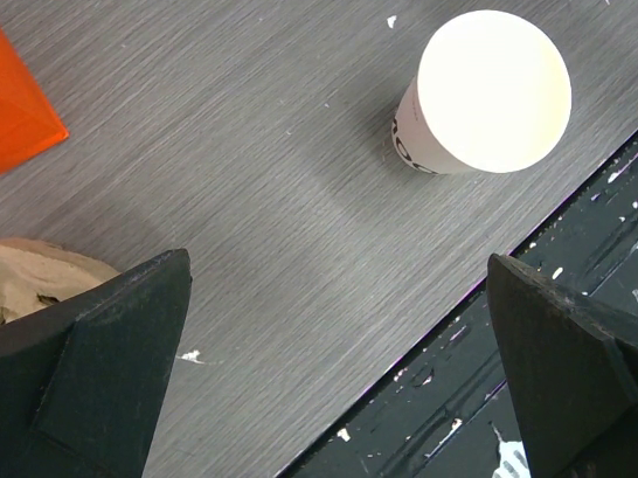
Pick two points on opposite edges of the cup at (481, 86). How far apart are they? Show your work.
Physical size ≈ 8.7 cm
Opposite edges: (481, 11), (481, 171)
Apparent size = 171 − 11 = 160 px
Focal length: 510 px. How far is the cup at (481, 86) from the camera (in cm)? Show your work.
Depth = focal length × physical size ÷ apparent size = 510 × 8.7 ÷ 160 = 27.7 cm
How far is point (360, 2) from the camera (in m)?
0.378
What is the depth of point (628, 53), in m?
0.412
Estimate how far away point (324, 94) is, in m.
0.368
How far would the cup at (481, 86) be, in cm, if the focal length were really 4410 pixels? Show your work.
Depth = focal length × physical size ÷ apparent size = 4410 × 8.7 ÷ 160 = 239.8 cm
